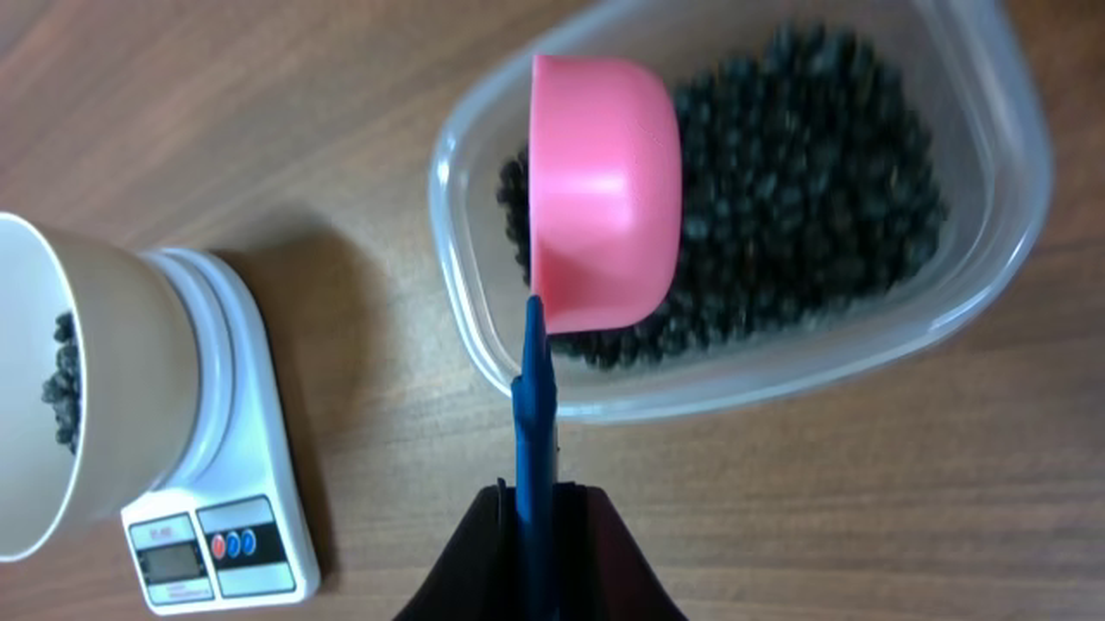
Would tapping the scale at (216, 526) from the right move it closer to the middle of the image? no
If the bowl at (121, 445) swapped spots with whatever lies at the centre of the frame, would the bowl at (121, 445) head right or left? right
